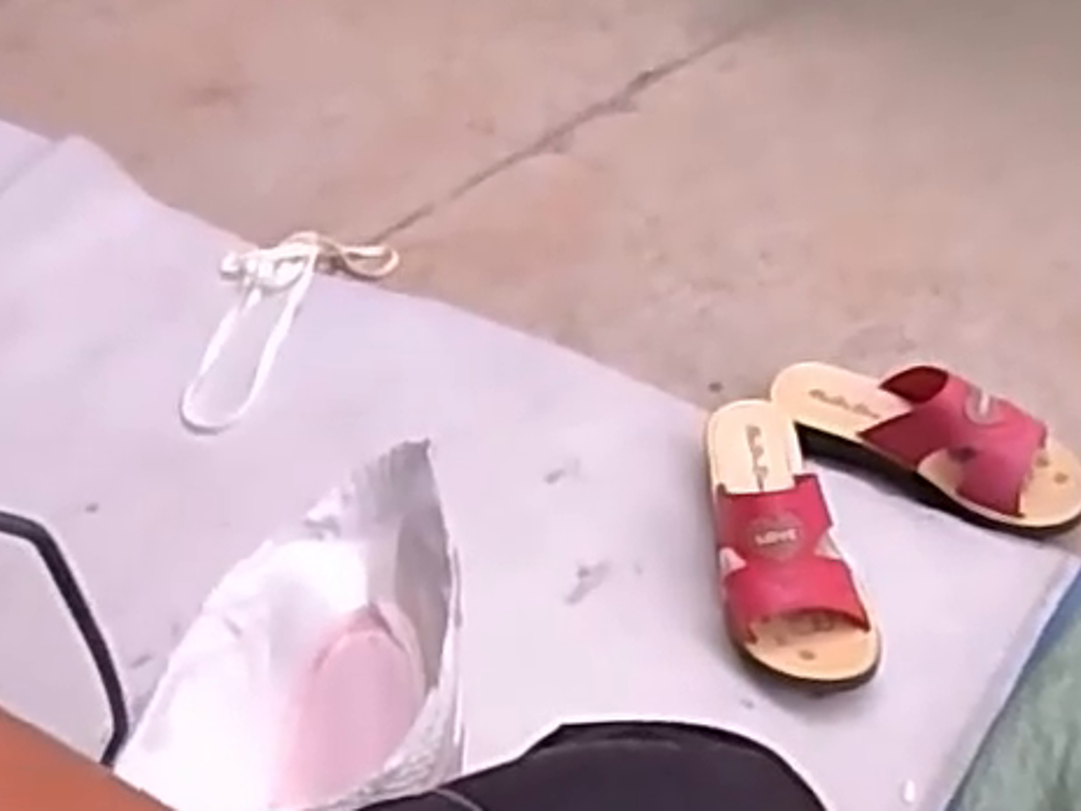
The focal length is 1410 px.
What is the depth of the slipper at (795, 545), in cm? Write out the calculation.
Edge pixels: (720, 406), (831, 687)
Actual size across the view ≈ 20.0 cm
Size in pixels = √((831 − 720)² + (687 − 406)²) = 302 px
Distance = focal length × actual size / size in pixels = 1410 × 20.0 / 302 = 93.4 cm
